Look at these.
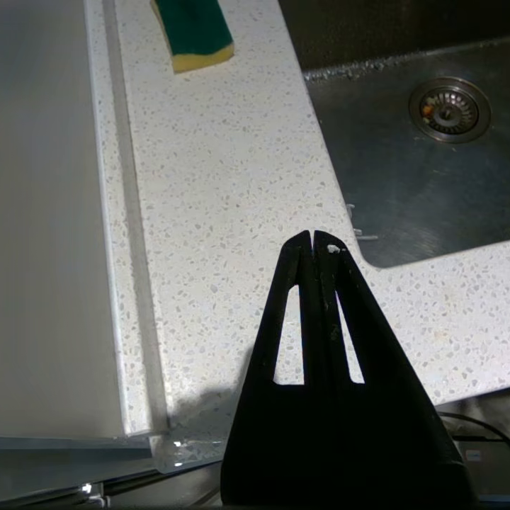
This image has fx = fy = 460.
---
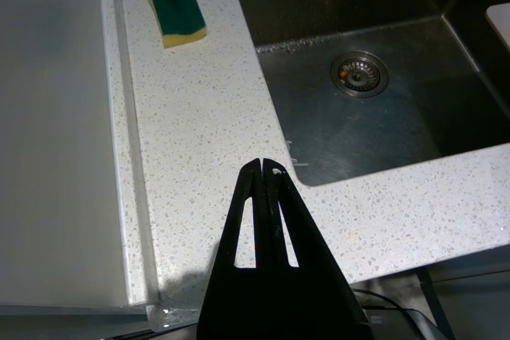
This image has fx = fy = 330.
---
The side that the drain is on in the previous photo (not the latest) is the right.
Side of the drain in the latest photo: right.
